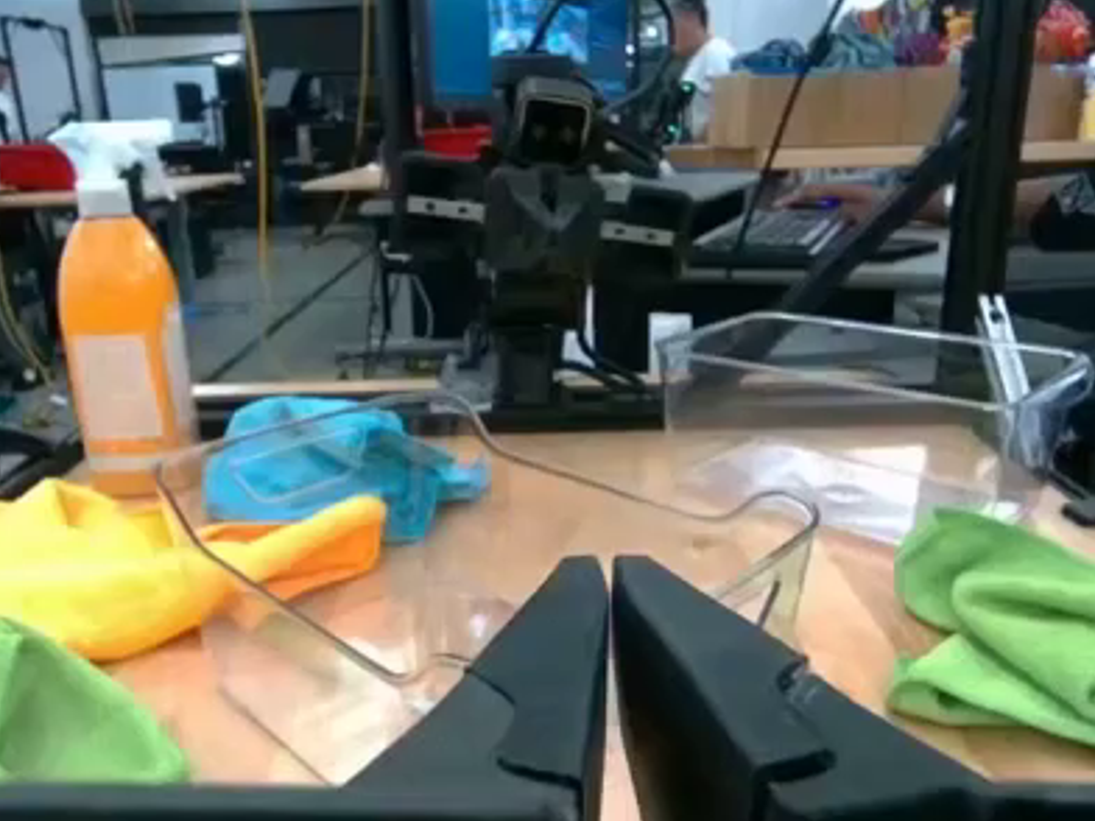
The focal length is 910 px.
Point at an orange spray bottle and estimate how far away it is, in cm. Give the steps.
Location: (118, 291)
Edges: (66, 344), (182, 327)
Size in the image = sqrt((182 - 66)^2 + (344 - 327)^2) = 117 px
Physical size ≈ 7.7 cm
Depth = focal length * physical size / size in the image = 910 * 7.7 / 117 = 59.9 cm
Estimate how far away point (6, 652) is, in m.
0.37
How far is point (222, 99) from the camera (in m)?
5.02
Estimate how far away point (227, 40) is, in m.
5.07
